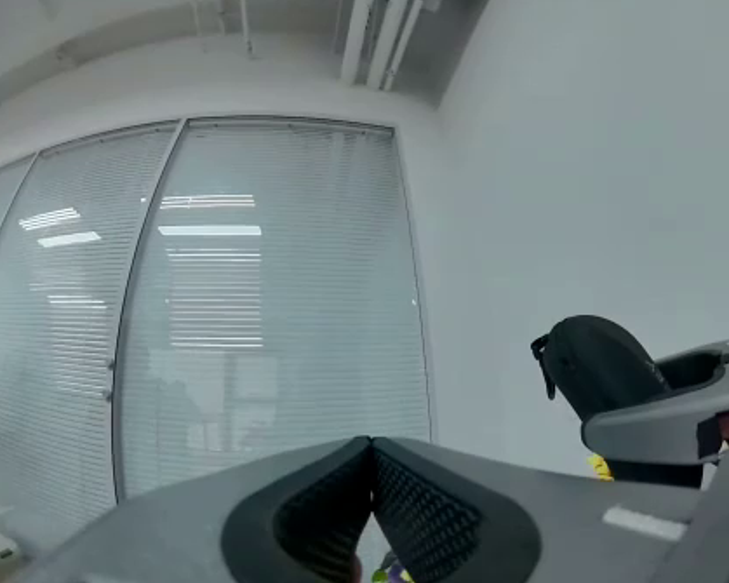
Q1. Pixel column 253, row 181: how much farther than pixel column 394, row 453?
A1. 91.4 centimeters

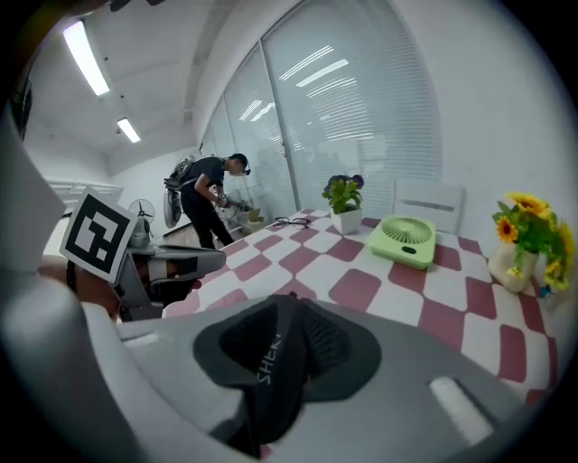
Q2. Pixel column 257, row 217: how much farther than pixel column 297, row 245?
A2. 147.2 centimeters

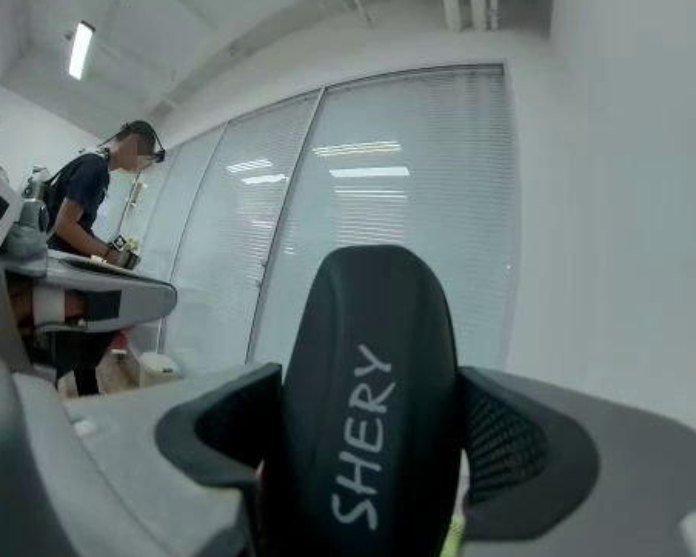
Q3. Pixel column 159, row 251: how much farther than pixel column 208, row 285?
A3. 45.7 centimeters

